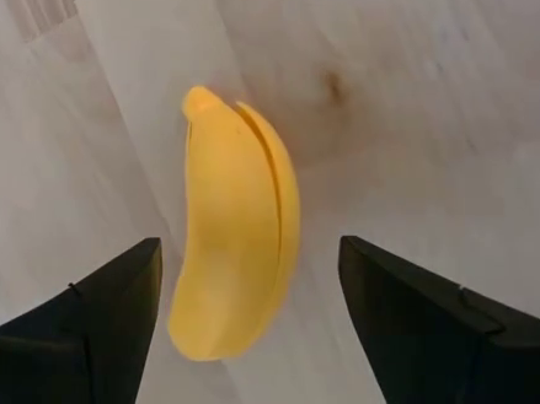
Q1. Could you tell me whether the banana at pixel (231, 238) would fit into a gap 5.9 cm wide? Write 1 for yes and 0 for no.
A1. 1

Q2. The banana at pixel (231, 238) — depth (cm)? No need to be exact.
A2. ~12 cm

